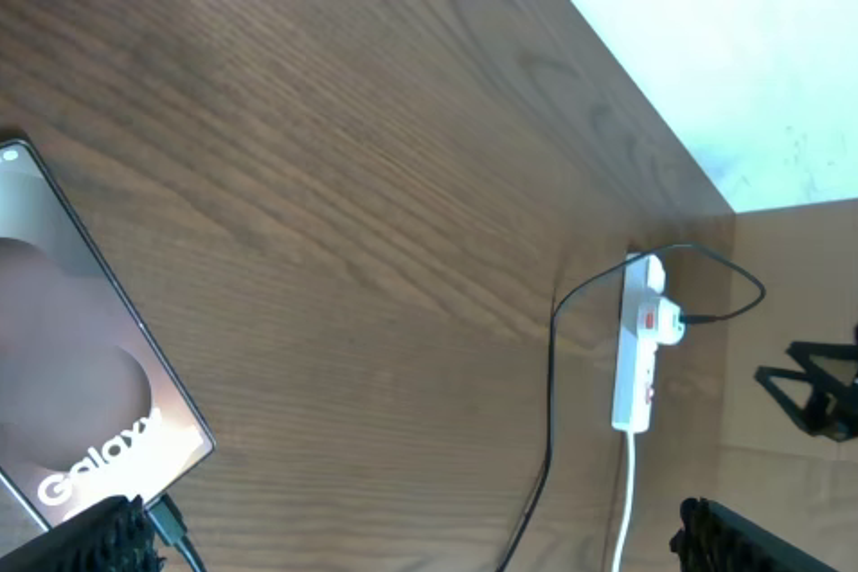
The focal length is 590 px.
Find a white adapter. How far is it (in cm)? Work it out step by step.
Pixel: (650, 322)
Edges: (642, 430), (658, 259)
Size in the image = √((658 - 642)² + (430 - 259)²) = 172 px
Real size ≈ 19.8 cm
Depth = focal length × real size / size in the image = 590 × 19.8 / 172 = 67.9 cm
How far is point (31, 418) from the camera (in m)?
0.236
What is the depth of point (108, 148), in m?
0.263
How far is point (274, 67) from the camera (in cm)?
32.7
